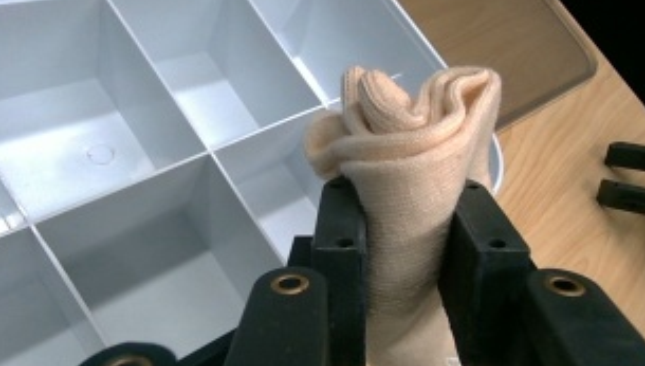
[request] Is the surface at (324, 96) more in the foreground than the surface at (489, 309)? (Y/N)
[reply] N
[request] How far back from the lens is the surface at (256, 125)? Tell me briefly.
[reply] Roughly 257 mm.
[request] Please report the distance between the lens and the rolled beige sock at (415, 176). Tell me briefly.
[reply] That's 85 mm.
